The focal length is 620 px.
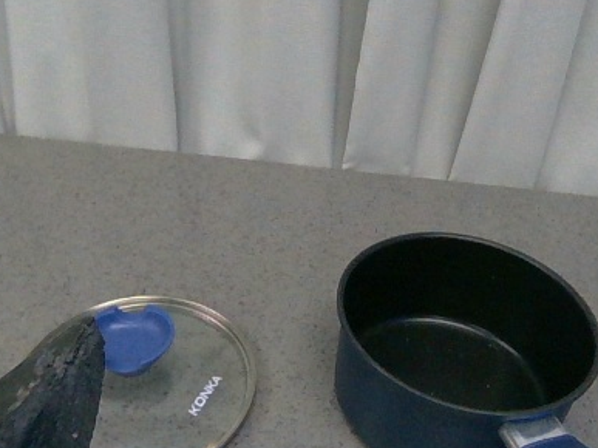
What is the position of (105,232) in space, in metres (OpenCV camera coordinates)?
(-0.186, 0.008, 0.595)

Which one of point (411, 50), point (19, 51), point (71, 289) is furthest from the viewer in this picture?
point (19, 51)

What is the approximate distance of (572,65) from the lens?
64.5cm

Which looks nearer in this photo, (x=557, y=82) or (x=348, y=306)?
(x=348, y=306)

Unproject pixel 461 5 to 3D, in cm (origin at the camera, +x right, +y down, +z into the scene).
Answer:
(16.3, -22.0, 61.9)

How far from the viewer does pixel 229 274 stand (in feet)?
1.810

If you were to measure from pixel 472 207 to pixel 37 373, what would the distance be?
634mm

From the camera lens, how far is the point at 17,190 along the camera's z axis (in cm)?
64.7

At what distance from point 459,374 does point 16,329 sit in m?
0.343

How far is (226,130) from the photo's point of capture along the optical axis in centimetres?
72.2

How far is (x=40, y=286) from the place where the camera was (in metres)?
0.523

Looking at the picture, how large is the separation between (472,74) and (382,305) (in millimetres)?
305

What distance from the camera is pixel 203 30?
2.177 feet

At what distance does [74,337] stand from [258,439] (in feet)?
1.116

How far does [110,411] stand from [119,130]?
0.400 m

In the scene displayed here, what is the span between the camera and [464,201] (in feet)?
2.236

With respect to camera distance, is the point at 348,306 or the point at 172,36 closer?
the point at 348,306

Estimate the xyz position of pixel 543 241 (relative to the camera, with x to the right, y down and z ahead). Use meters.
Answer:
(0.250, 0.018, 0.629)

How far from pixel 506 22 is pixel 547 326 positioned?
0.313 meters

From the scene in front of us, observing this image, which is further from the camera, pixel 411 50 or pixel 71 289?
pixel 411 50

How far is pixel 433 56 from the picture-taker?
0.647m

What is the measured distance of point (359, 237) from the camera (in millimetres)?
612

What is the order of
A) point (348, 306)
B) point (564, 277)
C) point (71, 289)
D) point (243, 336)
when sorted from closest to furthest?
1. point (348, 306)
2. point (243, 336)
3. point (71, 289)
4. point (564, 277)
